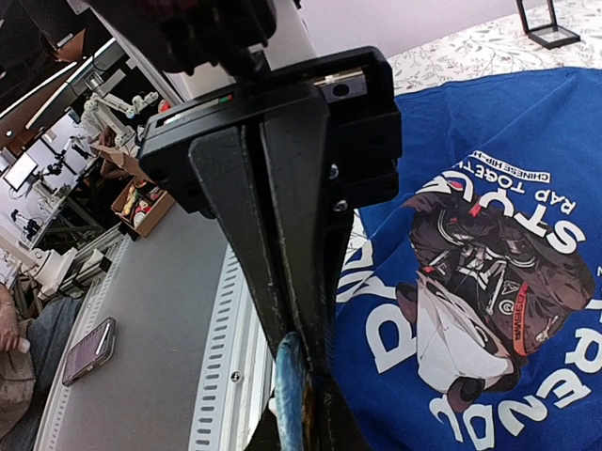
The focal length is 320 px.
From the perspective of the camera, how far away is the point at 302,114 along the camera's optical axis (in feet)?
0.304

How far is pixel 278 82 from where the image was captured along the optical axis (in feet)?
0.359

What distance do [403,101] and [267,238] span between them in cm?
40.0

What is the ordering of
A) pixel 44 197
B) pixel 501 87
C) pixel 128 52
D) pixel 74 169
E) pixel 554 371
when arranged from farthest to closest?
pixel 74 169 > pixel 44 197 > pixel 128 52 > pixel 501 87 > pixel 554 371

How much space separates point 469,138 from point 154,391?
1.472 ft

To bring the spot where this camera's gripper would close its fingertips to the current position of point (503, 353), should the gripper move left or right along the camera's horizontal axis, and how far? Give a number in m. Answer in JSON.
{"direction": "right", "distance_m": 0.126}

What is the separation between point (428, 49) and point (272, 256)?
1.991 ft

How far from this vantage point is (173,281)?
1.417ft

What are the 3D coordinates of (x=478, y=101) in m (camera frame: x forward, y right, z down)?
(0.337, 0.218, -0.151)

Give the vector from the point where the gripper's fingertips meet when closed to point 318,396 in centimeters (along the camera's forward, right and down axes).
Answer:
(-1.3, 0.3, -0.5)

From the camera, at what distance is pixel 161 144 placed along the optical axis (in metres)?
0.103

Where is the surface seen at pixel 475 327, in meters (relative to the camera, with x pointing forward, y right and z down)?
(0.185, 0.115, 0.069)

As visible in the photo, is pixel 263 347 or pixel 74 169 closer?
pixel 263 347

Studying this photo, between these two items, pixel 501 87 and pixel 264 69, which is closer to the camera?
pixel 264 69

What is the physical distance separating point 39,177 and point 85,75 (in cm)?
282.7

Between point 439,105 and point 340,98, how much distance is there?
0.323 m

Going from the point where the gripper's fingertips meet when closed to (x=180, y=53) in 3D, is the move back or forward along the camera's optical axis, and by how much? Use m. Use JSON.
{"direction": "back", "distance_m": 0.026}

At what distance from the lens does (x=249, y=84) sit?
0.362 ft

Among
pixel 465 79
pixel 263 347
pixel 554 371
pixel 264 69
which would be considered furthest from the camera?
pixel 465 79

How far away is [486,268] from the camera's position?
0.681 feet

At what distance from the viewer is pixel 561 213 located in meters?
0.200

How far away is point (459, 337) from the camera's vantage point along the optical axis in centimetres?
18.6

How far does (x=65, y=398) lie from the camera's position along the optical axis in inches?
15.24

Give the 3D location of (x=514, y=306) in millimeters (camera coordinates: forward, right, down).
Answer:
(180, 144, 56)

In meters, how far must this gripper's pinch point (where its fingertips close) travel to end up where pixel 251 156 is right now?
0.074

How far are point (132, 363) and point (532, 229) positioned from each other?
469 millimetres

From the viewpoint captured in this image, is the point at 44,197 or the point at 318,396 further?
the point at 44,197
